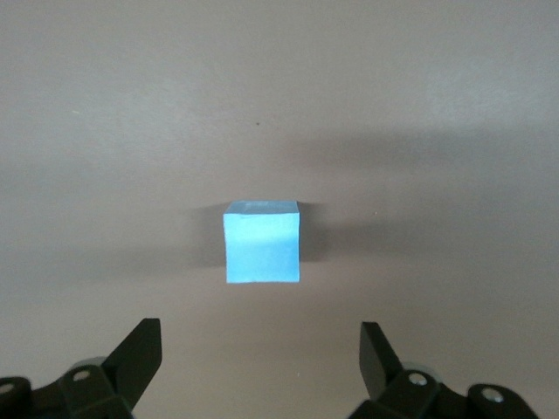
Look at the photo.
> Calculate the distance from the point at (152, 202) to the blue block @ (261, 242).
12.5 centimetres.
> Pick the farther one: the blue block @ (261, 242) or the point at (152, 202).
The point at (152, 202).
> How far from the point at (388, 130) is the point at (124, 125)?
24.0 centimetres.
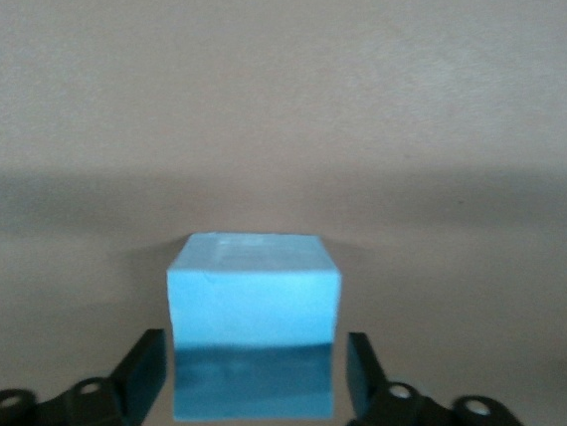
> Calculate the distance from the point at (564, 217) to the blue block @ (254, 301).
17.4 centimetres.
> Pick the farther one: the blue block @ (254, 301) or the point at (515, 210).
The point at (515, 210).
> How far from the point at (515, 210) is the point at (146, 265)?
18.8 centimetres.
